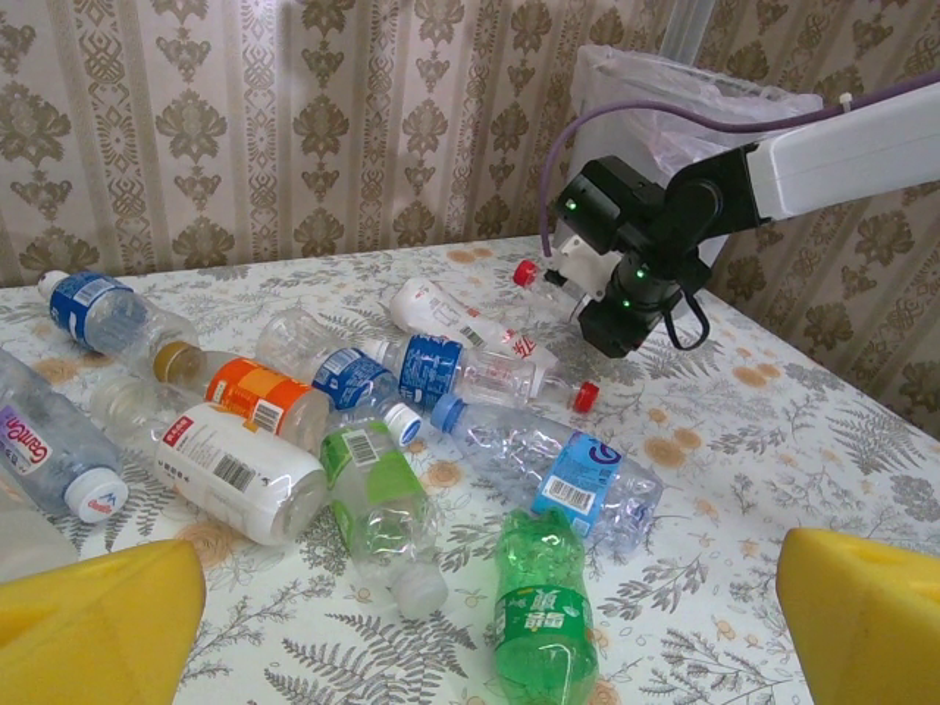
On the wrist cam picture, the green bottle located at 547,654 is away from where the fingers aim, vertically, by 21.7 centimetres down.
To center on the white cap located at 96,495, the arm must translate left.
The forward offset of the green bottle located at 547,654 from the gripper's fingertips along the gripper's pointing direction is 14.2 centimetres.
The fingertips would draw level with the white cap located at 96,495 after a forward move of 21.8 centimetres.
In the left-right direction, the green bottle located at 547,654 is displaced from the claw by 3.8 centimetres right.
